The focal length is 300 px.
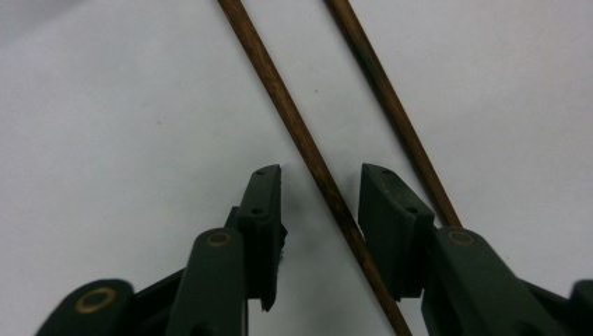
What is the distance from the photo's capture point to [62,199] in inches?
4.44

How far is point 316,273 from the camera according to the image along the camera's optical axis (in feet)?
0.388

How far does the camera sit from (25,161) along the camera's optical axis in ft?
0.363

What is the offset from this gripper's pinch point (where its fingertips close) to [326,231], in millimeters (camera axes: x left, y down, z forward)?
(-2, 17, 2)

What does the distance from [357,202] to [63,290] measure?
119mm

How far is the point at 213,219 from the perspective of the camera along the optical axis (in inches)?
4.51

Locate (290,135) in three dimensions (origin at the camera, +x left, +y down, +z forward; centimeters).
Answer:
(0.2, -1.2, 11.1)

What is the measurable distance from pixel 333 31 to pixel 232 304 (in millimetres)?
93

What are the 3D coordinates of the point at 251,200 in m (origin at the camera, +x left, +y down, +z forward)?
(0.012, 0.008, 0.077)

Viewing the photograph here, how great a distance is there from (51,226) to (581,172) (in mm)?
202

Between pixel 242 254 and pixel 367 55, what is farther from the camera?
pixel 367 55

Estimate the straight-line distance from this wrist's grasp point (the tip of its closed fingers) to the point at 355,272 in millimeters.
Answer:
36

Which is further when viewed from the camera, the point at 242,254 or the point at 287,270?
the point at 287,270

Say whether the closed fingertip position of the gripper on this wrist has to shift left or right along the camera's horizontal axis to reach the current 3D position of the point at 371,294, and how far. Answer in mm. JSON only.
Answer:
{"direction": "right", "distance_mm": 20}

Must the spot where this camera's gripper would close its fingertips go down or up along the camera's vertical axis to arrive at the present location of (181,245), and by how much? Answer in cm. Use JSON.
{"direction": "down", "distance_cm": 2.2}

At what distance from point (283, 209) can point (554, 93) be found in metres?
0.109

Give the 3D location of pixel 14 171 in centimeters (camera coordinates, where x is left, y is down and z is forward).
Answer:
(10.4, 0.1, 11.1)

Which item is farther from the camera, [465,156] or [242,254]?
[465,156]

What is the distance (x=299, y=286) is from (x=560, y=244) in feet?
0.339

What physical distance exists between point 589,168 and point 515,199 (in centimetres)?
3.0

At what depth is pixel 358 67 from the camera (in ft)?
0.356

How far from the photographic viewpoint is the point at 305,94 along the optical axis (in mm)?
109

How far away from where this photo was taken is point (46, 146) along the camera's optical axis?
11.0 centimetres

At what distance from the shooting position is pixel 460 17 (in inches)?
4.19

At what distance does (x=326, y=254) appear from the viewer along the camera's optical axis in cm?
11.7
